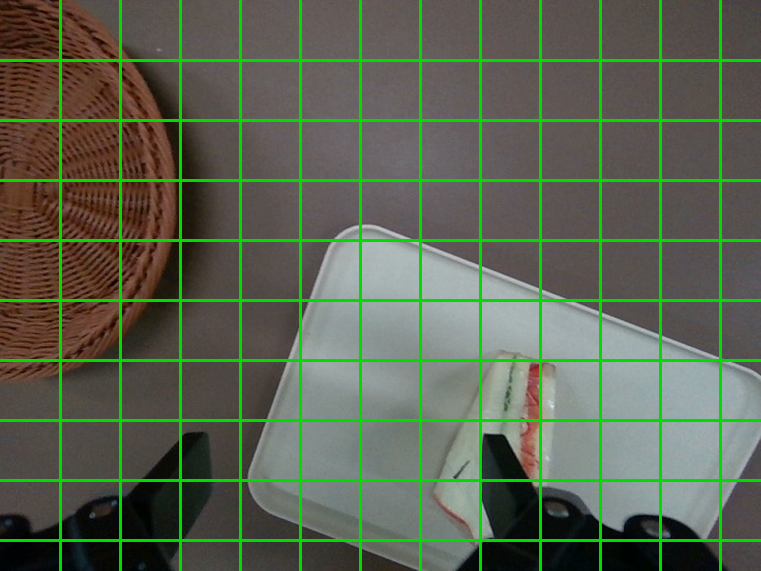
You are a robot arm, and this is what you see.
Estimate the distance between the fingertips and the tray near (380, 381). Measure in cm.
22.6 centimeters
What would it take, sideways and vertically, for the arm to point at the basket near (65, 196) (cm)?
24.4 centimeters left, 9.3 centimeters up
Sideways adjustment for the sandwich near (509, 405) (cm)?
10.8 centimeters right
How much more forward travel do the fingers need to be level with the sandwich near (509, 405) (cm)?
17.6 centimeters
